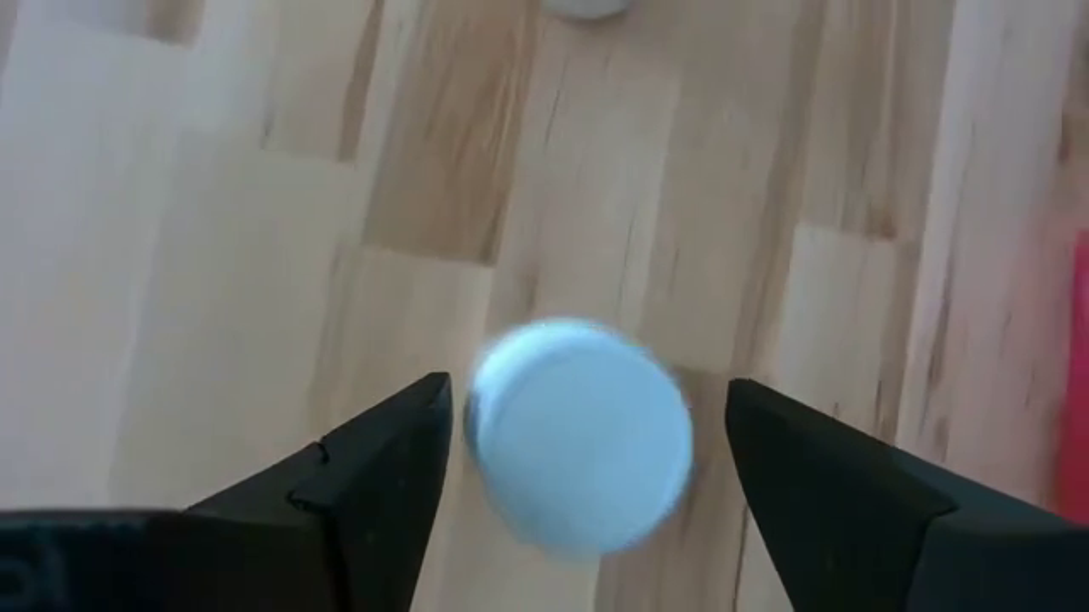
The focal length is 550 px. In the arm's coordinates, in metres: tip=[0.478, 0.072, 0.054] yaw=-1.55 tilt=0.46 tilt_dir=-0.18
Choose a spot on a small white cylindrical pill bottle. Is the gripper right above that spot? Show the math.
Small white cylindrical pill bottle: pixel (581, 436)
Spot straight below the gripper: (599, 407)
Offset right in the picture ~ -0.006 m
Offset up in the picture ~ -0.003 m
Picture right, in the arm's axes = (cos(yaw), sin(yaw)) = (cos(-1.55), sin(-1.55)) = (0.021, -1.000)
Picture up, in the arm's axes = (-sin(yaw), cos(yaw)) = (1.000, 0.021)
Move = offset right * picture right + offset up * picture up = -0.006 * (0.021, -1.000) + (-0.003) * (1.000, 0.021) = (-0.003, 0.006) m
New position = tip + move = (0.478, 0.072) + (-0.003, 0.006) = (0.475, 0.078) m
Distance to move = sqrt((-0.003)**2 + 0.006**2) = 0.007 m
Lined up (within 0.02 m)? 0.007 < 0.02, so yes
